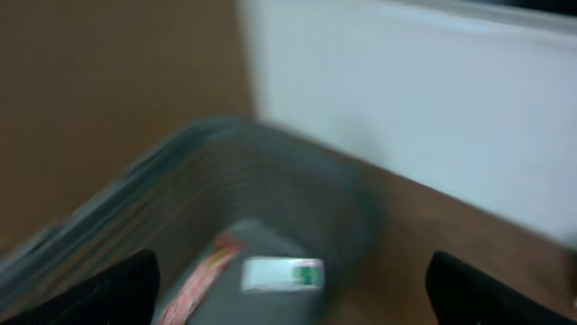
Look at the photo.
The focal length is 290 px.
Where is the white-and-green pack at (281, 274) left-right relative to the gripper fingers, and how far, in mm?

Left 16 millimeters.

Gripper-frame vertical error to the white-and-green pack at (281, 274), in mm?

Down 328 millimeters.

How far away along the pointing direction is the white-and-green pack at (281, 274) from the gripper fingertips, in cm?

30.2 centimeters.

